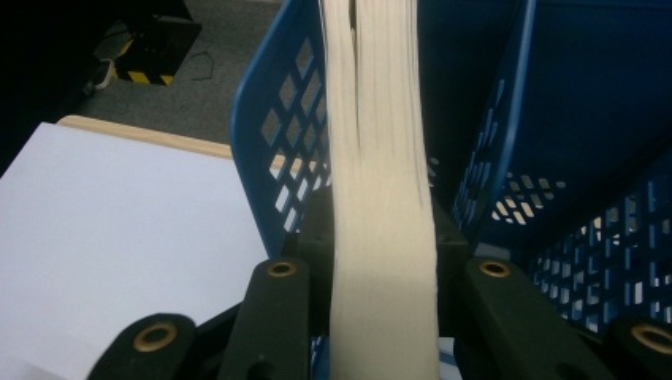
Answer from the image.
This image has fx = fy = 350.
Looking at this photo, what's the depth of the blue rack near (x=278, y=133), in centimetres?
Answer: about 14.8 cm
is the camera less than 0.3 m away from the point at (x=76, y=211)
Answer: no
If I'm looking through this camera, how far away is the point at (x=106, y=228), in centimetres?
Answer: about 41.9 cm
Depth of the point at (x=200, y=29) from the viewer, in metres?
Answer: about 1.492 m
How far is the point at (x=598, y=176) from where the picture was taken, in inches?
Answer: about 7.9 in
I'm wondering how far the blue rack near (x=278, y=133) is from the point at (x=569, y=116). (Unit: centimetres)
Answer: about 14.3 cm
